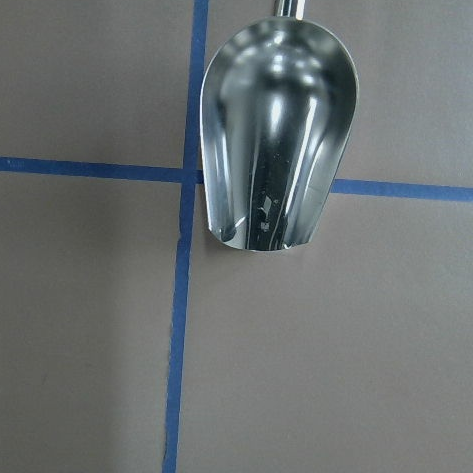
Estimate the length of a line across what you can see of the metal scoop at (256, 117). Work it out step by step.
Actual size ≈ 9.6 cm
Edge pixels: (200, 107), (348, 135)
Size in the image = sqrt((348 - 200)^2 + (135 - 107)^2) = 151 px
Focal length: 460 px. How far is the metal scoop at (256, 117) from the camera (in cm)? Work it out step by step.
Depth = focal length * actual size / size in the image = 460 * 9.6 / 151 = 29.2 cm
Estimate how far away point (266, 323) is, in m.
0.332
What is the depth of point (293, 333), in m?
0.333
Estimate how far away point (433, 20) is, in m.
0.326
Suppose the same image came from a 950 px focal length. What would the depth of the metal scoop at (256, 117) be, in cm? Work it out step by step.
Depth = focal length * actual size / size in the image = 950 * 9.6 / 151 = 60.4 cm
